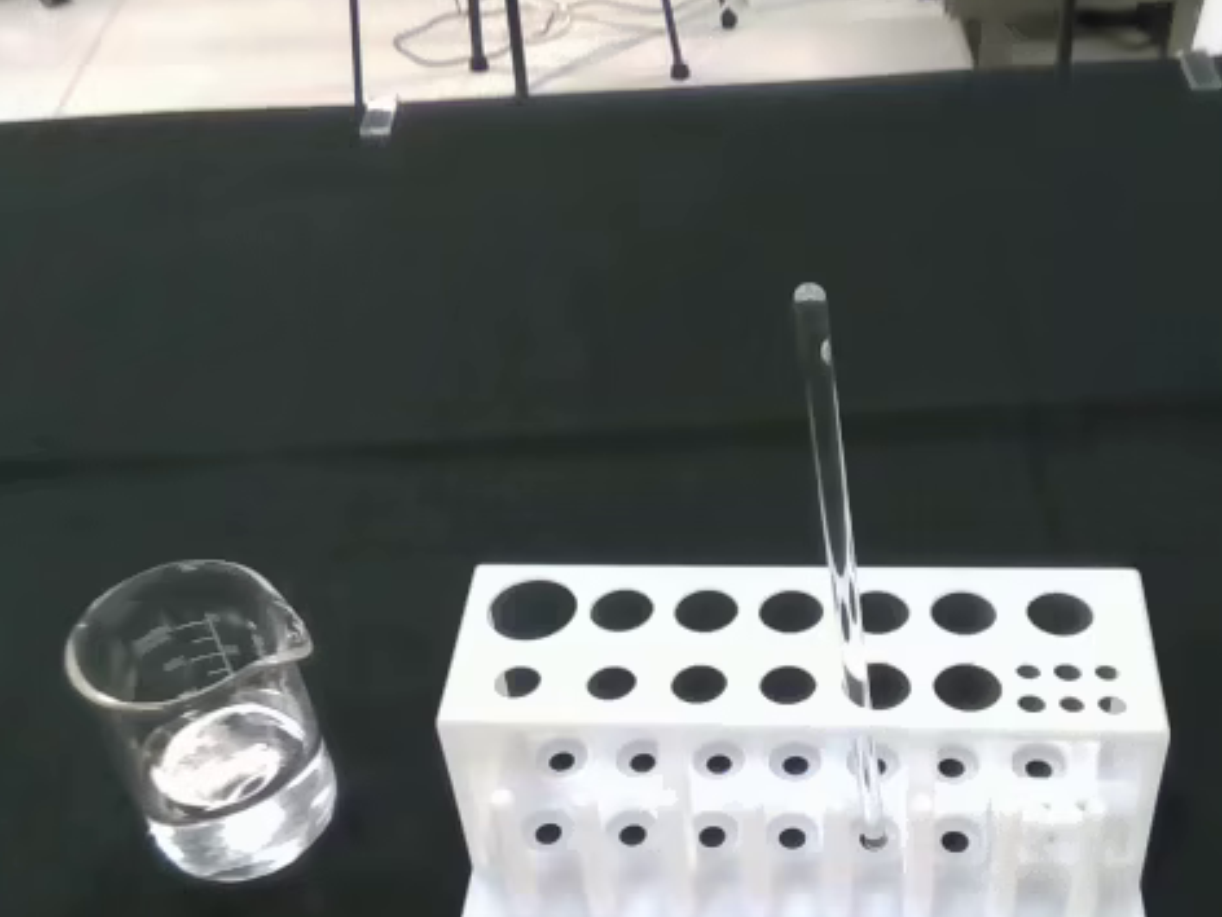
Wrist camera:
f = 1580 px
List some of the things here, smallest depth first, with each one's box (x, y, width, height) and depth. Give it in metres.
1. glass stirring rod: [792, 282, 96, 568]; 0.385 m
2. glass beaker: [65, 560, 272, 321]; 0.571 m

